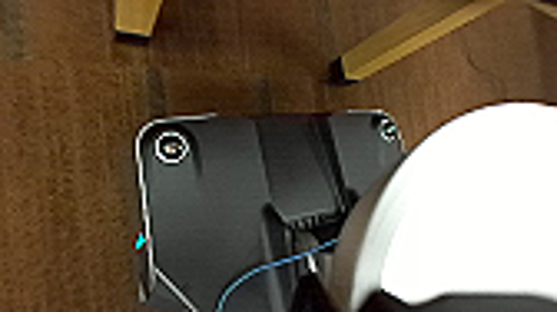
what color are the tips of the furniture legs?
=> black
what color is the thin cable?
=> blue
i need the depth for the spot near (x=472, y=217)
Tell me briefly.
=> Somewhere near 136 millimeters.
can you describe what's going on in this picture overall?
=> the camera is looking down at a brown wooden floor, with light wood furniture legs near the top. a dark gray and black piece of equipment with rounded corners and a thin blue cable sits in the middle. a big smooth white rounded object covers much of the right side.
